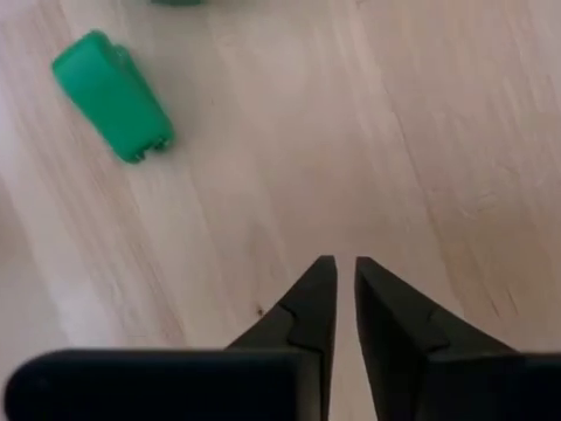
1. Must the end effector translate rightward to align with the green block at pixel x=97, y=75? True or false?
false
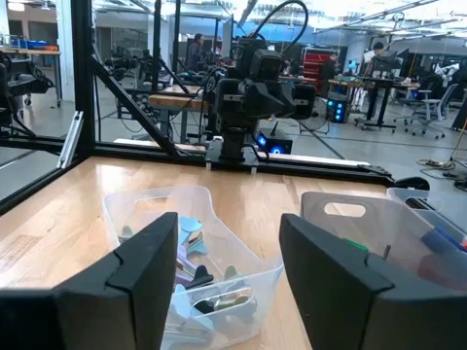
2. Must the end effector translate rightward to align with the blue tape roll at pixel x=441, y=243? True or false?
true
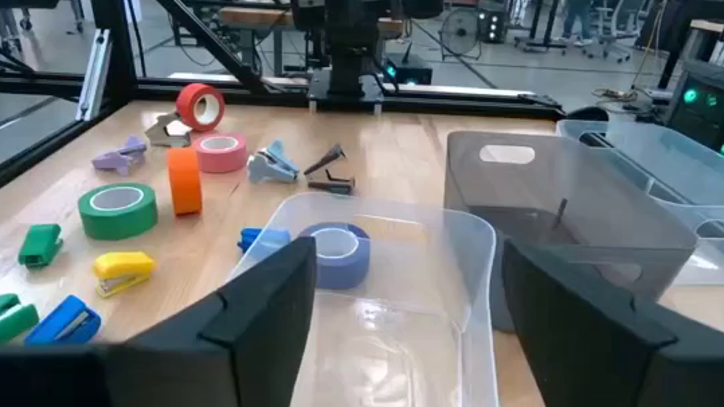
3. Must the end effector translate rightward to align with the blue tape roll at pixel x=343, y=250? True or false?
false
